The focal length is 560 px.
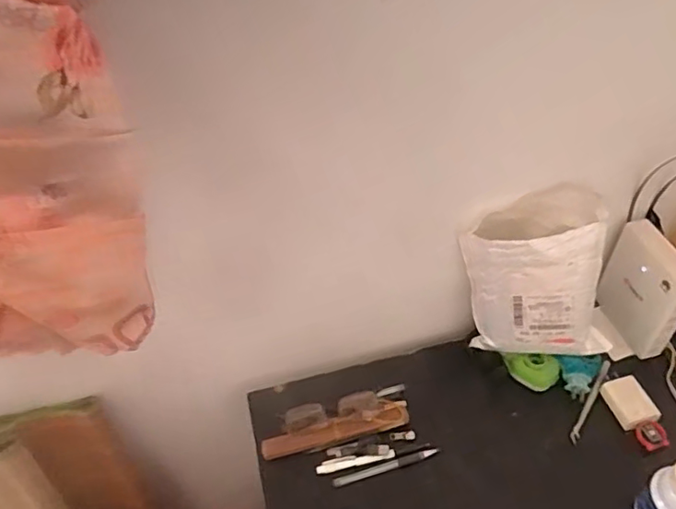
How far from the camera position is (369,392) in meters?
0.746

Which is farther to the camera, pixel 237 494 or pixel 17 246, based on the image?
pixel 237 494

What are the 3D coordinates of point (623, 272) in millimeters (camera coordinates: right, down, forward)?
(390, 25, 755)

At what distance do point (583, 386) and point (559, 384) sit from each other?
0.031 m

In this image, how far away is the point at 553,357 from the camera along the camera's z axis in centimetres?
74.8

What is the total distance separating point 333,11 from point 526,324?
449mm

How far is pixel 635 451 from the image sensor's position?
68.1 centimetres

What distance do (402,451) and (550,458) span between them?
18.3cm

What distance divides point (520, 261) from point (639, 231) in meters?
0.193

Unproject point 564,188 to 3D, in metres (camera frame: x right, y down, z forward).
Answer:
(0.273, -0.080, 0.669)

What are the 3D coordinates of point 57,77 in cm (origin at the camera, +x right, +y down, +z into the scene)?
(-16.1, -10.1, 32.0)

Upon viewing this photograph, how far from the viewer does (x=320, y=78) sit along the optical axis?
561 millimetres

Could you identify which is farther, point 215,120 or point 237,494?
point 237,494

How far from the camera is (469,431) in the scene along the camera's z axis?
2.366 ft

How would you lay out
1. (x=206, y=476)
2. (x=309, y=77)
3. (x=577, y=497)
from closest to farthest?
1. (x=309, y=77)
2. (x=577, y=497)
3. (x=206, y=476)

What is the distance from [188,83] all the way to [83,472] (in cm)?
61.9

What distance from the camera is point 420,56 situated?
55.6cm

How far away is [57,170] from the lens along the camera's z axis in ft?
1.130

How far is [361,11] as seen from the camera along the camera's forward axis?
1.595 feet

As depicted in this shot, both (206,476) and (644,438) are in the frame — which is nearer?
(644,438)

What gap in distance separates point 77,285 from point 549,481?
580 millimetres

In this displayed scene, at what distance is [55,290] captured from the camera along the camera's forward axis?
14.86 inches

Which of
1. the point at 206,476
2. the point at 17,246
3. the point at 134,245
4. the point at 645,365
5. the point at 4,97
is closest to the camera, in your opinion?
the point at 4,97
